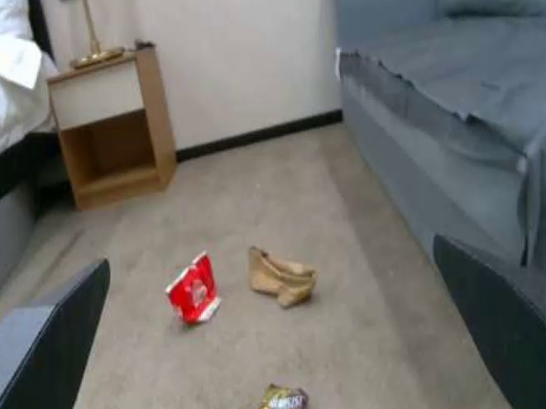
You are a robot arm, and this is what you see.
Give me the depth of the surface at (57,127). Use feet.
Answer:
Approx. 5.3 feet
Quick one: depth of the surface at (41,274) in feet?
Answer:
Approx. 4.1 feet
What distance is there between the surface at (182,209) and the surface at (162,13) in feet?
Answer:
Approx. 2.5 feet
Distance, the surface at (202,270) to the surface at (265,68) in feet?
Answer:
Approx. 3.7 feet
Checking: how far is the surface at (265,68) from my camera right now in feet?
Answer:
Approx. 6.3 feet
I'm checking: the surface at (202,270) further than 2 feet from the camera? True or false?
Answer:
True
